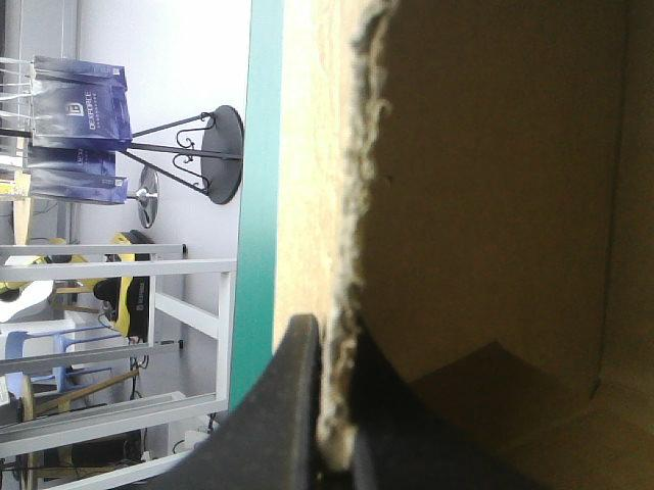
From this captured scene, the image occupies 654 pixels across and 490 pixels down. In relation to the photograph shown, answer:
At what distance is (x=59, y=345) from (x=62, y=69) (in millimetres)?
2333

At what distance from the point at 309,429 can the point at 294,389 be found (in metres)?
0.01

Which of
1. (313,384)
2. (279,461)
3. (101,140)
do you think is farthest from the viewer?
(101,140)

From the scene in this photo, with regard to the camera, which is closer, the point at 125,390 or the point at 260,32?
the point at 260,32

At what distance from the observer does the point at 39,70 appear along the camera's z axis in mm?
2102

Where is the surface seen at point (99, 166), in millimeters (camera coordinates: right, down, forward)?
(-1003, -238, 2279)

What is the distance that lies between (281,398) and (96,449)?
3492 millimetres

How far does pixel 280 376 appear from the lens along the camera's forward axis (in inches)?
3.49

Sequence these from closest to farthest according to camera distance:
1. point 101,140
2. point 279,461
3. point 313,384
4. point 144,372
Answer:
point 279,461
point 313,384
point 101,140
point 144,372

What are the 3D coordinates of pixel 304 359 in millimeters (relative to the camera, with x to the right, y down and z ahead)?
(-4, 26, 94)

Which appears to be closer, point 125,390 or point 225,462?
point 225,462

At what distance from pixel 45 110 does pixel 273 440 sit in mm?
2394

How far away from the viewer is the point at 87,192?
2.27m

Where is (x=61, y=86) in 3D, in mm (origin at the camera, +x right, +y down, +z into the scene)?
(-1099, -563, 2145)

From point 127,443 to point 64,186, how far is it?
175.9cm

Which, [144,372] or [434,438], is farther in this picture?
[144,372]

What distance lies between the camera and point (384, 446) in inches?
2.64

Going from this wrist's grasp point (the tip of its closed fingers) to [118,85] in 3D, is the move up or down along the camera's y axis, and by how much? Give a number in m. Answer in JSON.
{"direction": "up", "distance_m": 0.631}

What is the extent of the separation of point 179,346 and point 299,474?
338.6 centimetres

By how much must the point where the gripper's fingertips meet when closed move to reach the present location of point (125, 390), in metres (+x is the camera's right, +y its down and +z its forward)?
(-1.447, 1.215, 3.595)

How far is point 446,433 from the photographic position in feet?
0.23

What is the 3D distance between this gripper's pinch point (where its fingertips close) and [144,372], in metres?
3.89

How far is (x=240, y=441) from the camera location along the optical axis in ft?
0.23

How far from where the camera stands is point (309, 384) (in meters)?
0.09

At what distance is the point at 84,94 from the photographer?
2.19m

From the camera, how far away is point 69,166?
2.22 meters

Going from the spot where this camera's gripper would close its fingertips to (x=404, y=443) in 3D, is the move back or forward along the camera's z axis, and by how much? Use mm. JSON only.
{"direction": "back", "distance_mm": 52}
